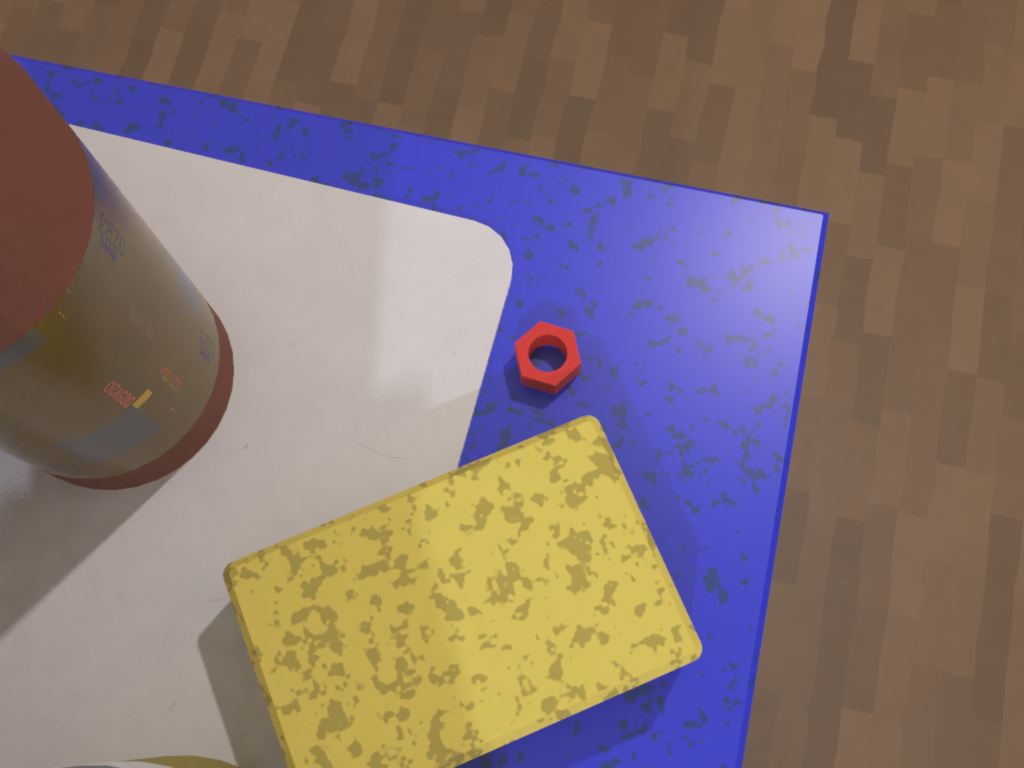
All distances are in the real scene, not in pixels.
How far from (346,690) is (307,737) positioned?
1.3 centimetres

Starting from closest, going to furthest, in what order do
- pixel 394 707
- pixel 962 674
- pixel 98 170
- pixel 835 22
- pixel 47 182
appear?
pixel 47 182 → pixel 98 170 → pixel 394 707 → pixel 962 674 → pixel 835 22

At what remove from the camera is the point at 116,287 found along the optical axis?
0.219m

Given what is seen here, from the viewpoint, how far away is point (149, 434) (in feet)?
0.873

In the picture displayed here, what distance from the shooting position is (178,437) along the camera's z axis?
28.0 centimetres

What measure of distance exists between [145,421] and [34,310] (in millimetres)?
66

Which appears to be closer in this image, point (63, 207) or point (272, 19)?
point (63, 207)

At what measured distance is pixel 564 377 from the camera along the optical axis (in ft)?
0.962

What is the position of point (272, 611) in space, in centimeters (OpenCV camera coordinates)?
(-5.6, 5.3, 25.8)

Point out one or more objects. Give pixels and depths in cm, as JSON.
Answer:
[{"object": "nut", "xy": [557, 340], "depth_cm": 29.9}]

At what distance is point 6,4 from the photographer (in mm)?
1198

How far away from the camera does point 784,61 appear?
1161 mm

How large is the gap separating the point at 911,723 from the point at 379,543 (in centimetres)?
84.4

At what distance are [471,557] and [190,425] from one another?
8.0 centimetres

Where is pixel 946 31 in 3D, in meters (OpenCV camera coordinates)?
(0.456, -0.370, 1.167)

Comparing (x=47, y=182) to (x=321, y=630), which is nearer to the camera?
(x=47, y=182)

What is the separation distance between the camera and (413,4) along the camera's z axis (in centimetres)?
118.9

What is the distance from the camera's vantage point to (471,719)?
0.250 metres
